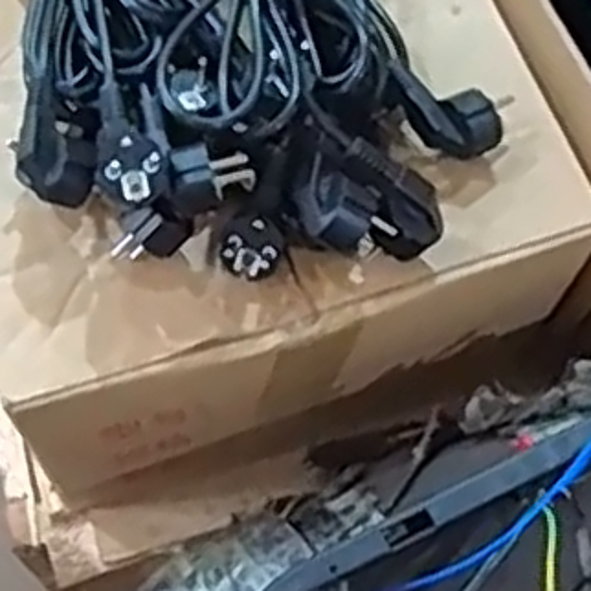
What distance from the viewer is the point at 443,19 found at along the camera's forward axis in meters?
0.702

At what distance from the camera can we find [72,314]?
0.617 metres

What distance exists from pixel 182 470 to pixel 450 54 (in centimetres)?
32.8

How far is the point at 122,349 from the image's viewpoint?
2.008 feet

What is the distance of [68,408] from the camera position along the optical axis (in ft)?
2.001

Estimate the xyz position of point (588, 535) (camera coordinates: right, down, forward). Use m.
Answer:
(0.157, 0.128, 0.665)

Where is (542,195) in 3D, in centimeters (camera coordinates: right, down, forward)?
(13.4, -5.6, 64.4)

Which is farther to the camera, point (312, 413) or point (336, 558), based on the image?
point (312, 413)

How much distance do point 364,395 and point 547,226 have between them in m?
0.181

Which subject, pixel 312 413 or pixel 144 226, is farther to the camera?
pixel 312 413

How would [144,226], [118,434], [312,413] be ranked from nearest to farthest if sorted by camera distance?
1. [144,226]
2. [118,434]
3. [312,413]

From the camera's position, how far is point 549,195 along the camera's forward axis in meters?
0.644

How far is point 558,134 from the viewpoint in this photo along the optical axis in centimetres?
66.3

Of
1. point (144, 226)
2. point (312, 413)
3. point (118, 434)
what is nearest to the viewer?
point (144, 226)

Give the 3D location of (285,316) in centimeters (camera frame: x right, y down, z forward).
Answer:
(-0.6, 1.1, 62.5)

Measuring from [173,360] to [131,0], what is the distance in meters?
0.206

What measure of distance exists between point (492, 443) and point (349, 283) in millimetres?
128

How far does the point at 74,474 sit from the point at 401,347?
219 millimetres

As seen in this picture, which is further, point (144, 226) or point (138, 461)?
point (138, 461)

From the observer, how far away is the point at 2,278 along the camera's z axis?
2.043 feet

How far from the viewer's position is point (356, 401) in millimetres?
760

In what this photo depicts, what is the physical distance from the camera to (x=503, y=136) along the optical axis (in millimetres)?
666

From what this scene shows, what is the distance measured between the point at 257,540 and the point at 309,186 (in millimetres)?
206
